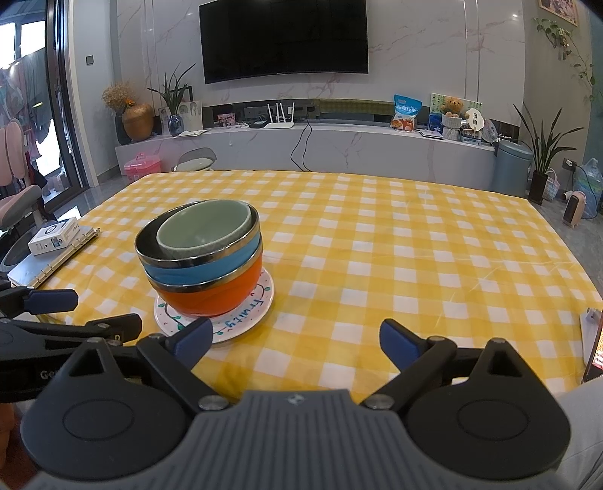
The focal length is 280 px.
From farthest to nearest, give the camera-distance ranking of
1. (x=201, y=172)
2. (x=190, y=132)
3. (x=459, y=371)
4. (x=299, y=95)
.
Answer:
1. (x=190, y=132)
2. (x=299, y=95)
3. (x=201, y=172)
4. (x=459, y=371)

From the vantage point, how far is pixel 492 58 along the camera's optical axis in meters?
1.20

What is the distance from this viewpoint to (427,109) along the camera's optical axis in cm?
158.2

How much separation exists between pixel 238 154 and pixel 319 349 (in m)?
1.84

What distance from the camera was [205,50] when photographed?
1588mm

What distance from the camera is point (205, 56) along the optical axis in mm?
1619

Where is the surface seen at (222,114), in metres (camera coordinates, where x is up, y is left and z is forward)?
(1.103, 0.595, 1.980)

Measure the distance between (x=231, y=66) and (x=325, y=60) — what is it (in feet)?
2.20

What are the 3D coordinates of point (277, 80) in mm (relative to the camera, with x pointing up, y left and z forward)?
(1227, 141, 1723)

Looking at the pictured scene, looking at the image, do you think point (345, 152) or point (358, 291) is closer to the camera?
point (358, 291)

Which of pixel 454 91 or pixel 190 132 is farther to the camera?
pixel 190 132

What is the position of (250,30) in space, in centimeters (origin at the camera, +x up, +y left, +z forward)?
(152.3, 32.3, 145.5)

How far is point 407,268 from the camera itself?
1.186 feet

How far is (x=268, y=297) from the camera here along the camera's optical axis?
30.3 cm

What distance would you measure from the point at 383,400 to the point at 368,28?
2.03 metres

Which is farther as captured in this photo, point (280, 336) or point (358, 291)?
point (358, 291)

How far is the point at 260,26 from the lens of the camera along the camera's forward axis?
1422 millimetres

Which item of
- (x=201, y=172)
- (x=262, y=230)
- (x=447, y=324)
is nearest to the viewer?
(x=447, y=324)

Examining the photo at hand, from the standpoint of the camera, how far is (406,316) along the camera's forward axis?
11.56 inches

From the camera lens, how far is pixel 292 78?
169.8 cm

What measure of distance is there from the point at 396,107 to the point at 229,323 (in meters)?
1.84

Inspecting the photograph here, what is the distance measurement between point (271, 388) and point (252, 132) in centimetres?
180.6

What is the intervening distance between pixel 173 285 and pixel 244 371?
0.10 meters
